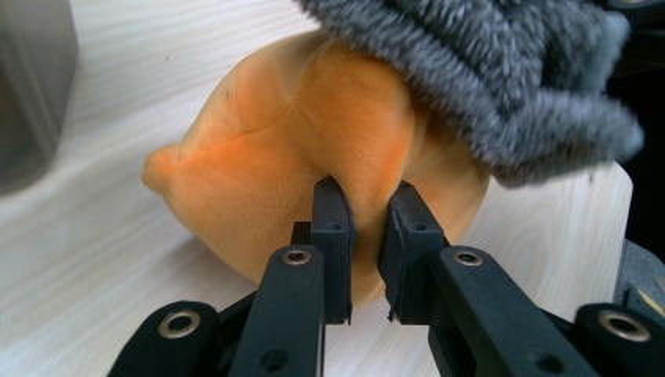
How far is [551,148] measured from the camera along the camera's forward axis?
8.8cm

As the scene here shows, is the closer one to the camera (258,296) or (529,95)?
(258,296)

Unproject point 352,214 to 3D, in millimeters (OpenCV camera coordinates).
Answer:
(6, 7, 93)

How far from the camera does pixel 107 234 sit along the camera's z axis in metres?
0.15

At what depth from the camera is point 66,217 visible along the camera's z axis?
152 millimetres

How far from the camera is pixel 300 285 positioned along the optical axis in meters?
0.06

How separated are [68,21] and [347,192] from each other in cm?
20.1

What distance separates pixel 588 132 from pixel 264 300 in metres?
0.08

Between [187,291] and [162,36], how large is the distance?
0.618 ft

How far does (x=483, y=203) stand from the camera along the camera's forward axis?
244 millimetres

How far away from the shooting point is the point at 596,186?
305mm

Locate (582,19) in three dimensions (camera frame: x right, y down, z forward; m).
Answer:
(0.060, -0.040, 0.081)

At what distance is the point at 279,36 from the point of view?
0.939 feet

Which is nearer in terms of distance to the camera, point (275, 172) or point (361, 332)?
point (275, 172)

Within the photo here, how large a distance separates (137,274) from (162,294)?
1.5 centimetres

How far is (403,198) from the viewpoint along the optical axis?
92mm

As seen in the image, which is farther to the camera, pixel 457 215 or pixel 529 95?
pixel 457 215

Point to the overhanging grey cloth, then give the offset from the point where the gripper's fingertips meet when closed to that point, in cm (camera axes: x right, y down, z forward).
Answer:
(485, 71), offset (2.8, -3.6, -2.8)

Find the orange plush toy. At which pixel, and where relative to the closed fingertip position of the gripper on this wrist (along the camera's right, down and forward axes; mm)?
(298, 148), offset (-21, -19, -8)
